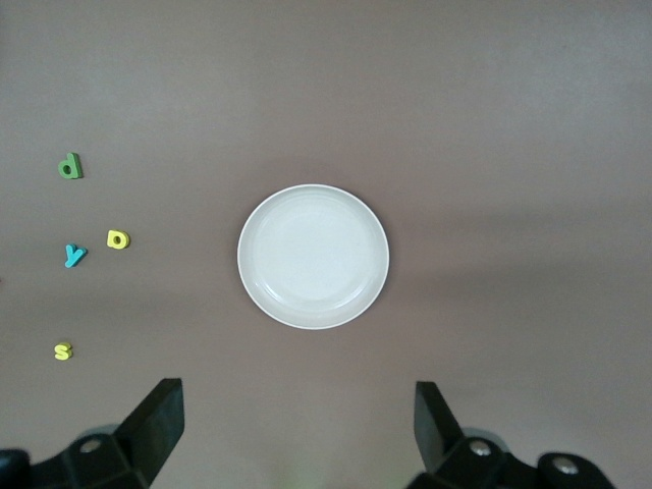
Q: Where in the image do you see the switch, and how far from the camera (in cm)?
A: I'd need a view that shows the switch, and this one doesn't.
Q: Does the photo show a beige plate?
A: Yes.
